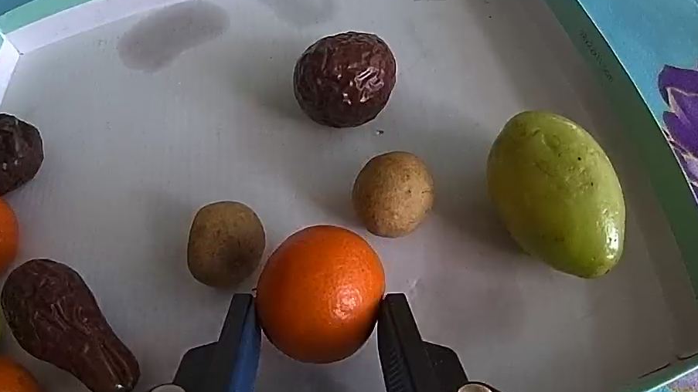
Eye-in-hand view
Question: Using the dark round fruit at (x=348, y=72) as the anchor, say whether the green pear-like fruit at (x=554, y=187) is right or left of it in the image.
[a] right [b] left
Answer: [a] right

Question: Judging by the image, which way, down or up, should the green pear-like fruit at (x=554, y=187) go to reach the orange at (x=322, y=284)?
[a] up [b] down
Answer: [b] down

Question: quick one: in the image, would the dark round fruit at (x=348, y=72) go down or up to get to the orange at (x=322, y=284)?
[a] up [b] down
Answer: [b] down

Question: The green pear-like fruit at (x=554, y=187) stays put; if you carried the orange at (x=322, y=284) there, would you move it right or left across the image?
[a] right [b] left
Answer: [a] right

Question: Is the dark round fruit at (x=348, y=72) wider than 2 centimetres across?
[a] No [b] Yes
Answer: [b] Yes

